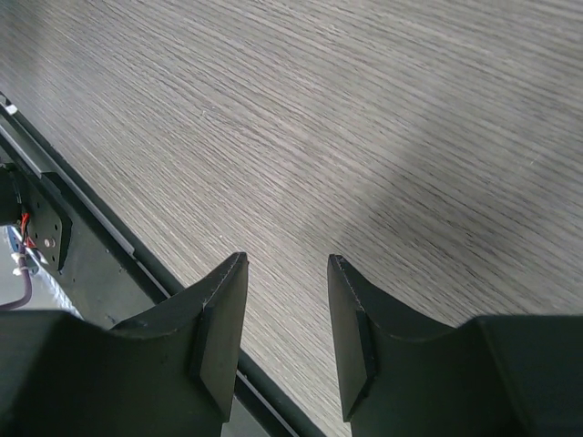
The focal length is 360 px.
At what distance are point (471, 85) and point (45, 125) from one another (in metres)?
0.369

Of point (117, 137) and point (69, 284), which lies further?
point (69, 284)

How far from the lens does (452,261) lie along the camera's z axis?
0.140m

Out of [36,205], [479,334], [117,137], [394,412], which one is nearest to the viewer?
[479,334]

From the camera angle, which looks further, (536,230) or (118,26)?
(118,26)

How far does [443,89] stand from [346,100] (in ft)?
0.131

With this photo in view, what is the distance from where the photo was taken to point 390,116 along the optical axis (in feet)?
0.473

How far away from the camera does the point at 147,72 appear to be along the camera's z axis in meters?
0.231

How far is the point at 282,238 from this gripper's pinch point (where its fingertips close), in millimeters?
41

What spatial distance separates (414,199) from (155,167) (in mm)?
177

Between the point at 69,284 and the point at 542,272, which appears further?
the point at 69,284

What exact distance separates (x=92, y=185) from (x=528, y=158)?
0.311 m

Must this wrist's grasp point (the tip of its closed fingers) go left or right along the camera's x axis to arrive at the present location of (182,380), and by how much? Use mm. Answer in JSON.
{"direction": "left", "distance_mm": 17}

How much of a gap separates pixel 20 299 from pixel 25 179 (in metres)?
0.189

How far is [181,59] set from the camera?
0.209 meters

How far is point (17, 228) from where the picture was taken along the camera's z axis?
0.421 meters

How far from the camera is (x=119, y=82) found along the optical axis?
25.1 centimetres

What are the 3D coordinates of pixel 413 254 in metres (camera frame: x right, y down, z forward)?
(0.050, 0.015, 0.149)

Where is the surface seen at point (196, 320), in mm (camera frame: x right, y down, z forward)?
(-21, 22, 77)

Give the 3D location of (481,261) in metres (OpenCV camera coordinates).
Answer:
(0.071, 0.017, 0.134)

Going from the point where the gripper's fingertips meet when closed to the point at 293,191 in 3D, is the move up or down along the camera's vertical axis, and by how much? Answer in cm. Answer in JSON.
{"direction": "up", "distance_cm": 3.1}

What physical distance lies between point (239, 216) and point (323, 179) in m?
0.061

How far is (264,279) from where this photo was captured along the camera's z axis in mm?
203

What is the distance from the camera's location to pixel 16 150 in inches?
15.27

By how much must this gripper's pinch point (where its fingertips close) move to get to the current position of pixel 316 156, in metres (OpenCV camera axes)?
(0.014, -0.047, 0.019)

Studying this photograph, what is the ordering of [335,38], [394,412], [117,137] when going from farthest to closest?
[117,137] → [335,38] → [394,412]

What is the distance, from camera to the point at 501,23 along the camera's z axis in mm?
117
